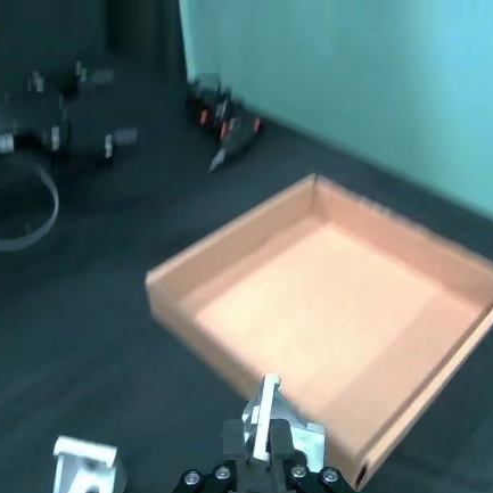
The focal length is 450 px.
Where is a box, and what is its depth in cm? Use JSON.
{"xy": [322, 290], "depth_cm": 38.3}
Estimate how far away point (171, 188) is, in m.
0.495
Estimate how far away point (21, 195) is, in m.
0.486
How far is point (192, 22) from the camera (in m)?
1.041
